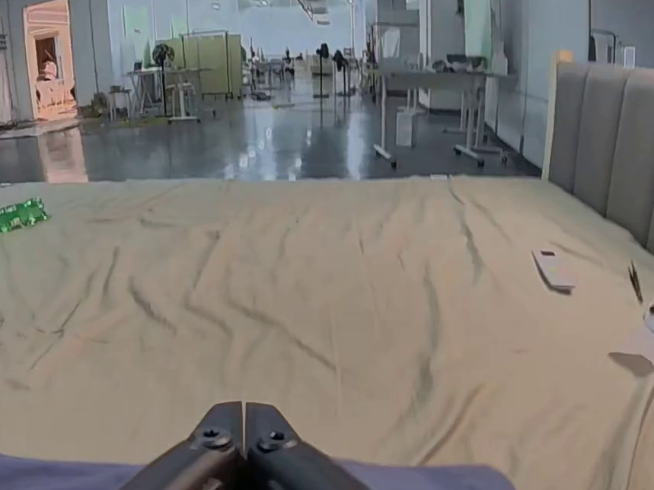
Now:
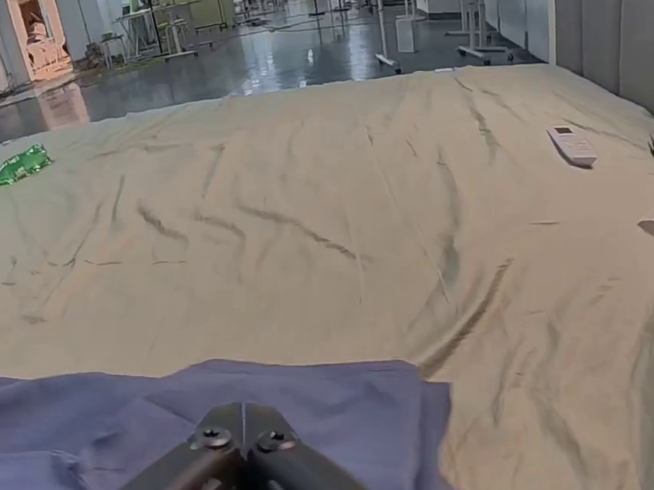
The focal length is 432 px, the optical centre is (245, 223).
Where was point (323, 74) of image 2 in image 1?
[320, 158]
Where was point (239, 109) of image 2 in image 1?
[237, 195]
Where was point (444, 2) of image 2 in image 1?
[445, 99]
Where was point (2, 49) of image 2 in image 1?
[12, 81]
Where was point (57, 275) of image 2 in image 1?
[44, 343]
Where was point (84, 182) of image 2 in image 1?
[79, 248]
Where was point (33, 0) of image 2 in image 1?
[50, 39]
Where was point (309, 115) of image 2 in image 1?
[304, 212]
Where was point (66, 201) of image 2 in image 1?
[59, 264]
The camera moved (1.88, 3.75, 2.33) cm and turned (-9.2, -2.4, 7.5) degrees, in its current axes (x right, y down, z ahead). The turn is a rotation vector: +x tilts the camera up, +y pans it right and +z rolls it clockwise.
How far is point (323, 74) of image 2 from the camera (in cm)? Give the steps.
Same point in image 1: (320, 158)
Lens distortion: too large to triangulate
Depth by eye ≈ 342.4 cm
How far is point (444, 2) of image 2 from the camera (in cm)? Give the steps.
Same point in image 1: (445, 99)
Lens distortion: too large to triangulate
Depth by eye ≈ 483.0 cm
